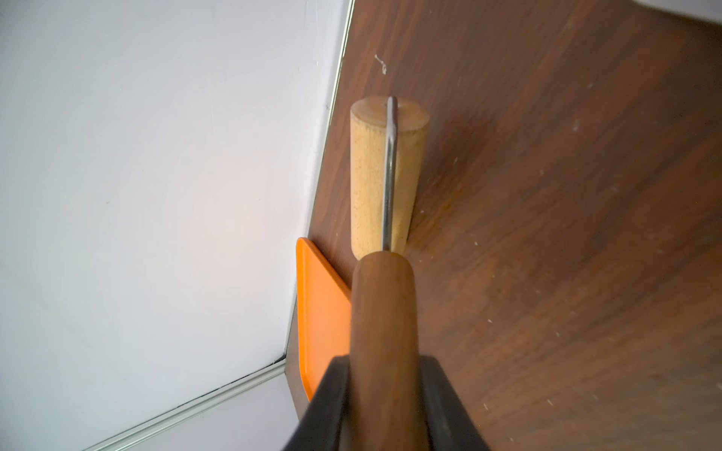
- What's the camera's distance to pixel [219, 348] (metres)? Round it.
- About 0.56 m from the camera.
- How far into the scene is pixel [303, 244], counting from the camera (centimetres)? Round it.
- Looks like 36 cm.
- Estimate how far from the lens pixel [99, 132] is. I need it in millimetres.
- Estimated at 220 mm.
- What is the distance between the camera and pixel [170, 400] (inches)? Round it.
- Approximately 25 in.
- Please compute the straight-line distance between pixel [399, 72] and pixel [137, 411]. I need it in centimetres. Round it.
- Somewhere around 84 cm.
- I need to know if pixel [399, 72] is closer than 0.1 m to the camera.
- Nope.
